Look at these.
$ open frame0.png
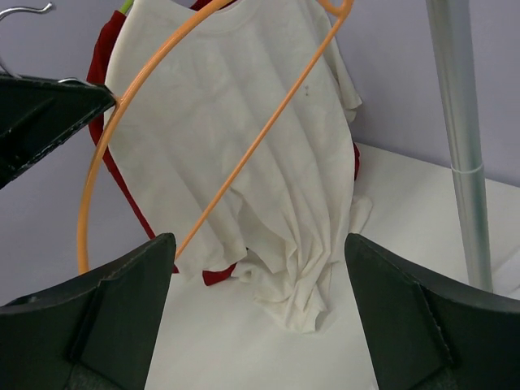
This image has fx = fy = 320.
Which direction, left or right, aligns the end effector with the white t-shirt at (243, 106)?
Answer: For the white t-shirt at (243, 106), it's left.
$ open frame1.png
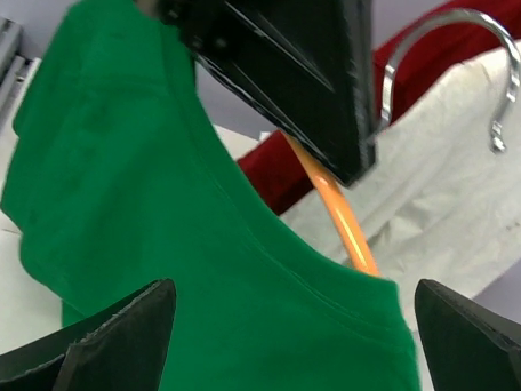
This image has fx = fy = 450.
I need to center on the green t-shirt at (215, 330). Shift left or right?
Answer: Left, as far as I can tell.
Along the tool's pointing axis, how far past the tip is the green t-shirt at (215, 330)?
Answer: About 0.025 metres, forward only.
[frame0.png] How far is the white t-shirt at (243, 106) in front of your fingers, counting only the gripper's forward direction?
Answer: Around 0.290 metres forward.
